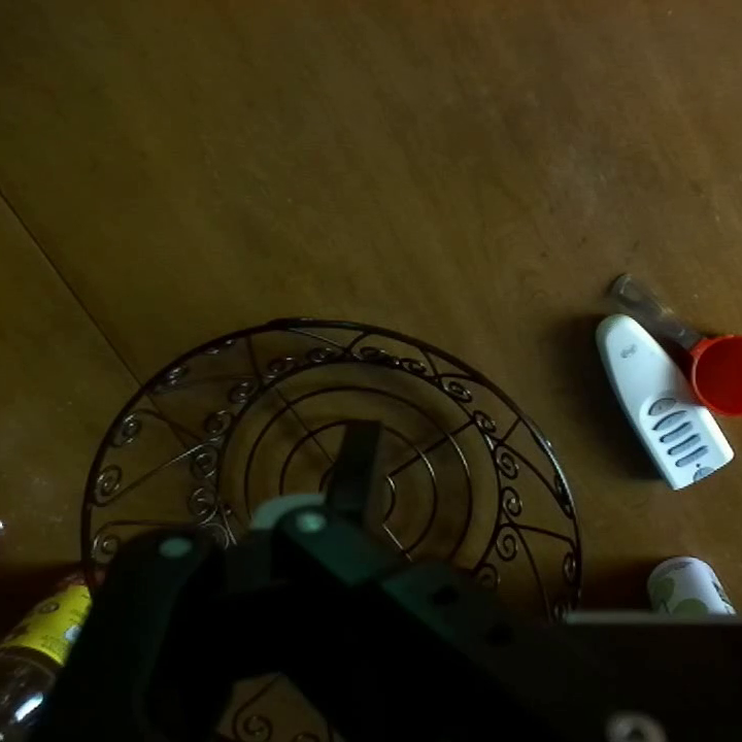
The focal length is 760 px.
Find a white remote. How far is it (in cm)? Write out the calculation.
Location: (675, 426)
Edges: (611, 316), (705, 476)
Size in the image = sqrt((705 - 611)^2 + (476 - 316)^2) = 186 px
Actual size: about 13.2 cm
Depth = focal length * actual size / size in the image = 760 * 13.2 / 186 = 53.9 cm
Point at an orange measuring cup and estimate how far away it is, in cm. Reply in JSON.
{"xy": [735, 374], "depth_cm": 48.6}
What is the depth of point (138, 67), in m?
0.49
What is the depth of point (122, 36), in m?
0.48
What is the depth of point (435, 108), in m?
0.48
